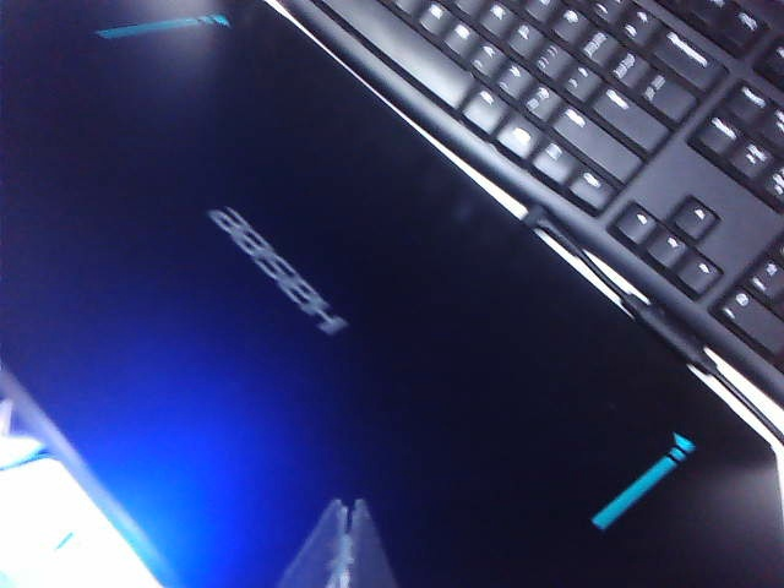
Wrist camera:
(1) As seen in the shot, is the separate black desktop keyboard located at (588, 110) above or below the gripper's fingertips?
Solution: In the shot, the separate black desktop keyboard located at (588, 110) is above the gripper's fingertips.
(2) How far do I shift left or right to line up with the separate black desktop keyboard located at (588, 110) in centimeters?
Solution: For the separate black desktop keyboard located at (588, 110): 10.2 centimeters right.
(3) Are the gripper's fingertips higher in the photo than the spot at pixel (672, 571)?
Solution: Yes.
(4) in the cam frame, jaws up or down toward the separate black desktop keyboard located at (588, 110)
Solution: I'd say up.
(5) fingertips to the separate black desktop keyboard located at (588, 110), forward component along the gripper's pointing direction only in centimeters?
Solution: 23.6 centimeters forward.
